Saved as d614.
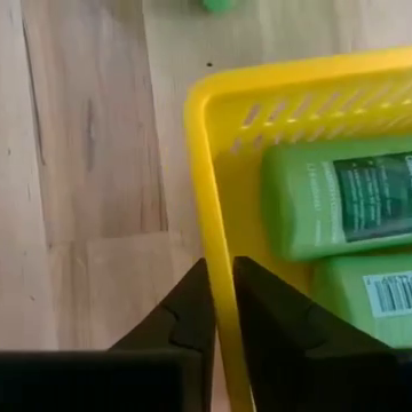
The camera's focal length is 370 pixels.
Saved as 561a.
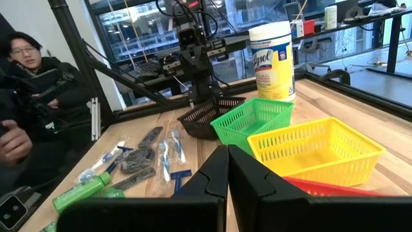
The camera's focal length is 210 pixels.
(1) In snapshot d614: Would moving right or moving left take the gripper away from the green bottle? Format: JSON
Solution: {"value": "left"}
